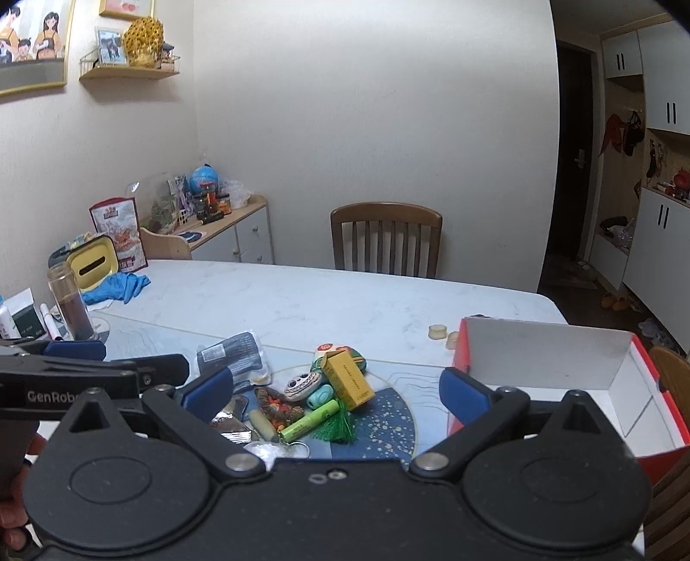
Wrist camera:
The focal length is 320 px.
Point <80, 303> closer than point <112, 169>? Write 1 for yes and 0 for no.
1

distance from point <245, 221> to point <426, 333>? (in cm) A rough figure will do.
97

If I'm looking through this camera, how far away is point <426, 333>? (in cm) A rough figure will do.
54

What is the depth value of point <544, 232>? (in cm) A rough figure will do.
121

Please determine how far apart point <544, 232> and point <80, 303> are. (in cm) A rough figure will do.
164

